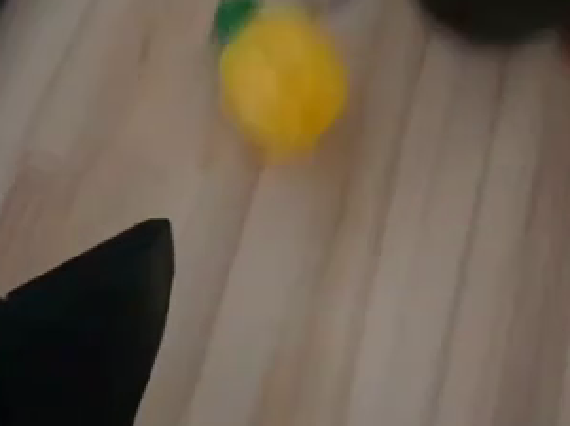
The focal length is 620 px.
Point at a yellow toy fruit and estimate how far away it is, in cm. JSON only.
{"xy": [279, 63], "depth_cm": 23.1}
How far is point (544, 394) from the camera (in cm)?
24.5
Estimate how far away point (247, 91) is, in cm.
23.9
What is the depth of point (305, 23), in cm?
23.7
